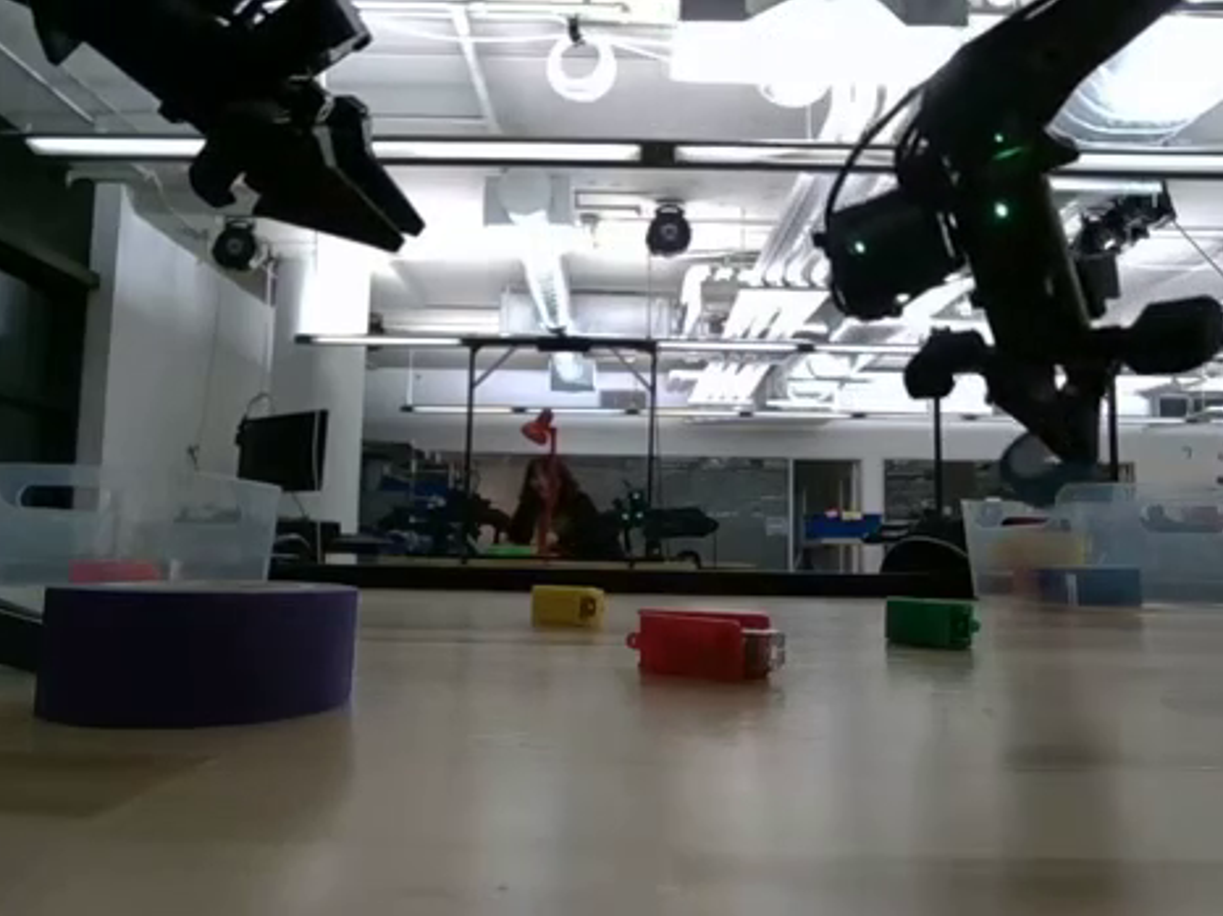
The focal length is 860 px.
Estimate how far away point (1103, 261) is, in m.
0.56
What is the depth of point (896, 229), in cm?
53.3
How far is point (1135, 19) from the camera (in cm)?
49.8
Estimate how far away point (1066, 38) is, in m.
0.50
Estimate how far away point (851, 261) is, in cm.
54.7
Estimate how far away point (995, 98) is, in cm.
50.6
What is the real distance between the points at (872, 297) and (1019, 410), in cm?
12.7
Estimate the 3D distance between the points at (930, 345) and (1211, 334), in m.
0.18
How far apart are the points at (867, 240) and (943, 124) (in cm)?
7.7
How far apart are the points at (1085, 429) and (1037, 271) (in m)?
0.12
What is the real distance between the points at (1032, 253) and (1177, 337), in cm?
9.1
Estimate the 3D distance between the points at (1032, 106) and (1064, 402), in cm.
18.2
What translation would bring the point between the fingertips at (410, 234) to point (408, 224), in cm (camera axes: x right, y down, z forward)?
-0.7, -1.3, 2.3
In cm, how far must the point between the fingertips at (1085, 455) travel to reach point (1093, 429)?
3.1
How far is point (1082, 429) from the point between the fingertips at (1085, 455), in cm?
4.0
